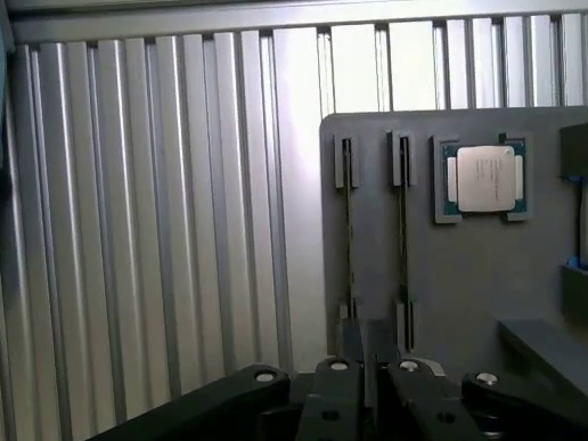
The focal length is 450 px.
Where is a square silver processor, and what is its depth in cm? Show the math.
Pixel: (484, 169)
Opposite edges: (487, 146), (487, 211)
Size in pixels = 211 − 146 = 65 px
Real size ≈ 4.2 cm
Distance = focal length × real size / size in pixels = 450 × 4.2 / 65 = 29.1 cm
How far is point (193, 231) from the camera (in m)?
0.313
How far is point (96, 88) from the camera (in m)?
0.313
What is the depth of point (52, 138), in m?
0.311
